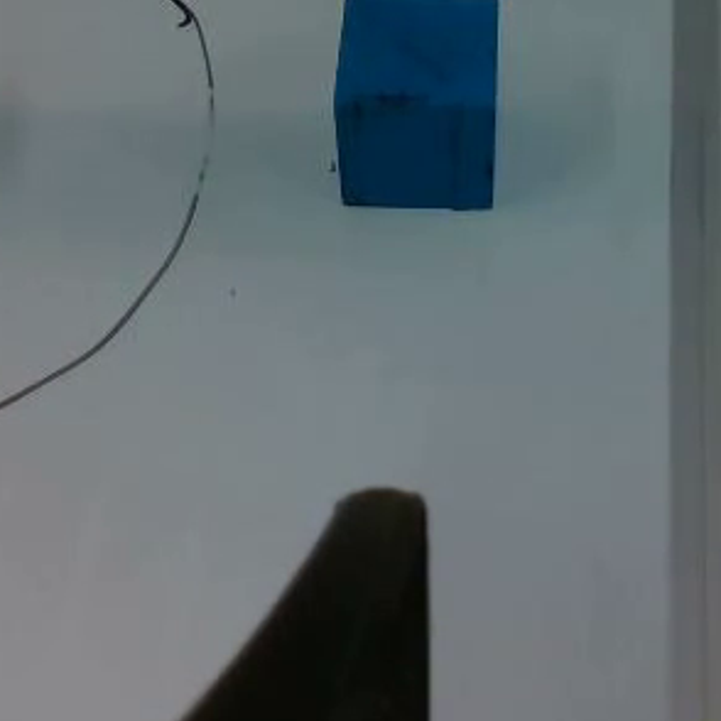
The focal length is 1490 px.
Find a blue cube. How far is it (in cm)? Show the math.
Location: (420, 50)
Opposite edges: (334, 98), (494, 102)
Size in pixels = √((494 - 334)² + (102 - 98)²) = 160 px
Actual size ≈ 4.7 cm
Depth = focal length · actual size / size in pixels = 1490 · 4.7 / 160 = 43.8 cm
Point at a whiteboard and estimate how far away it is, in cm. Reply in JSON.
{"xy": [47, 567], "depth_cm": 39.5}
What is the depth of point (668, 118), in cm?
50.2
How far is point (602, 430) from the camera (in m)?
0.42
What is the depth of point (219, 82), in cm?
51.4
